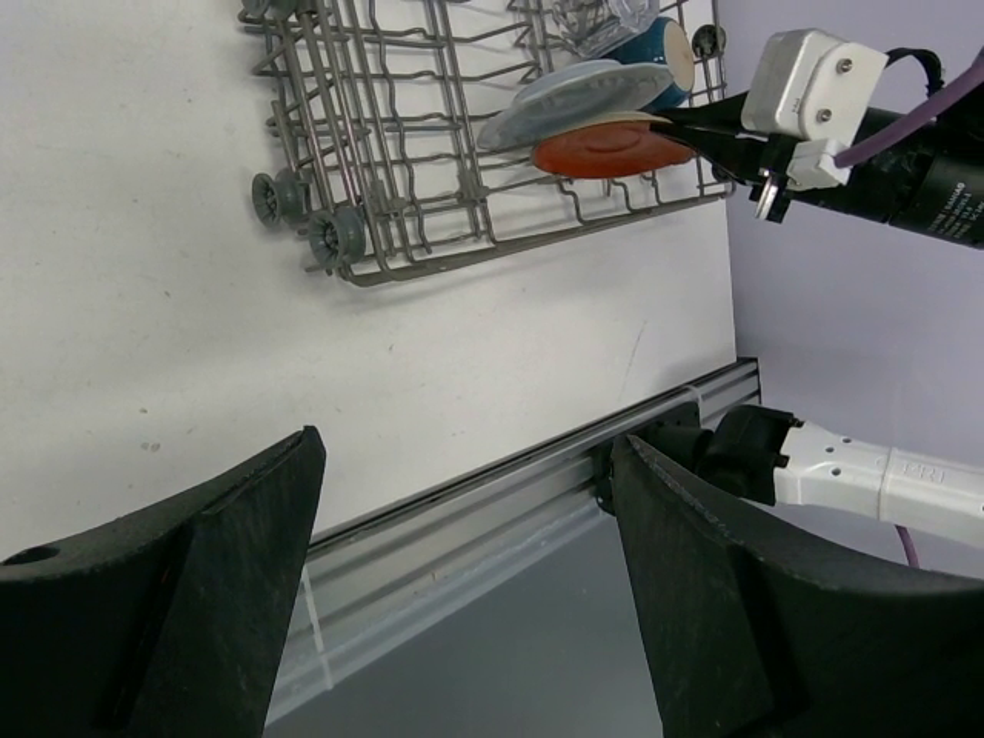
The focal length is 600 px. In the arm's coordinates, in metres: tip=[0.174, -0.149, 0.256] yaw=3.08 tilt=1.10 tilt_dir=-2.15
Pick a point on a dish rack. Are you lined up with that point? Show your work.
Dish rack: pixel (388, 85)
Spot straight below the gripper: (163, 403)
Gap right in the image ≈ 0.139 m
Gap up in the image ≈ 0.219 m
Image right, in the arm's axes = (cos(yaw), sin(yaw)) = (cos(3.08), sin(3.08)) = (-0.998, 0.062)
Image up, in the arm's axes = (-sin(yaw), cos(yaw)) = (-0.062, -0.998)
Move = gap right × image right + gap up × image up = 0.139 × (-0.998, 0.062) + 0.219 × (-0.062, -0.998) = (-0.152, -0.210) m
Target = tip + move = (0.174, -0.149) + (-0.152, -0.210) = (0.022, -0.359) m
Distance to move = √((-0.152)² + (-0.210)²) = 0.259 m
Lined up (within 0.02 m)? 0.259 ≥ 0.02, so no
